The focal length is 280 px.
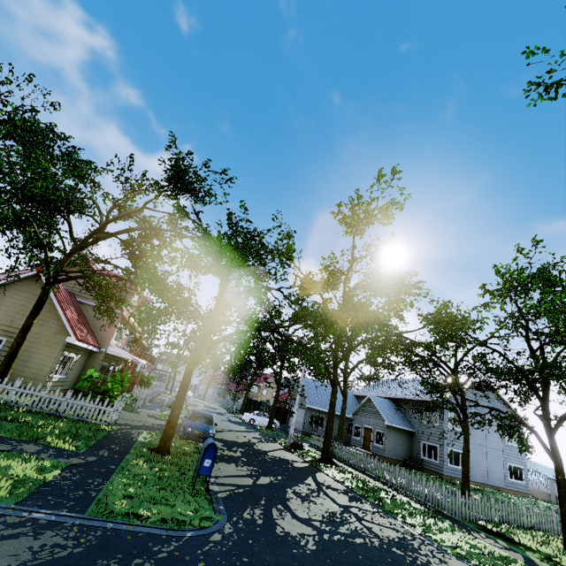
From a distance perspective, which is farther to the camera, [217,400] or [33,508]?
[217,400]

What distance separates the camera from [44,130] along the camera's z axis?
23.9 metres

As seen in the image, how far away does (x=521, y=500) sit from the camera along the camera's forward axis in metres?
23.5

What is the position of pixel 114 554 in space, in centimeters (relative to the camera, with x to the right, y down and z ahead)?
(-278, 447, 467)

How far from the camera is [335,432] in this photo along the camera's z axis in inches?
1346

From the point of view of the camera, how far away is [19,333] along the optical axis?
13461 mm

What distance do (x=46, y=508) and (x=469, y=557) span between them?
11.1 metres

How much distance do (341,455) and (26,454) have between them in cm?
2011

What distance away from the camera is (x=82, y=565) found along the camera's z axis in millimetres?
4234

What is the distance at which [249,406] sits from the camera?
52125 millimetres

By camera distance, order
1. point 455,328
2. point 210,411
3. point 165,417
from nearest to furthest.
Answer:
point 455,328
point 165,417
point 210,411

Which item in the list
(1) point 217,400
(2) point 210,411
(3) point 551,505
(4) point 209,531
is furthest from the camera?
(1) point 217,400

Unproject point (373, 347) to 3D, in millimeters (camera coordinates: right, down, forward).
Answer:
(6817, 4822, 21281)

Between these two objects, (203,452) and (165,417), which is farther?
(165,417)

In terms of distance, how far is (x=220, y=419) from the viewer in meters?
30.4

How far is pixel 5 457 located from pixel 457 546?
43.6ft

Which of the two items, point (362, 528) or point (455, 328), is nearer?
point (362, 528)

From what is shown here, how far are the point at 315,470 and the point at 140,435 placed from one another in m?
9.66

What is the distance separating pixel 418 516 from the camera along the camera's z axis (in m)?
11.2

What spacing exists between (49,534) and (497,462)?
3419 cm

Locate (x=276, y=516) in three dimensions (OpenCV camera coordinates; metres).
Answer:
(-0.19, 6.53, 7.90)

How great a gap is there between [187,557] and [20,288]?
18.1 m

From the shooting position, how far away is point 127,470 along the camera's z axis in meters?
8.17
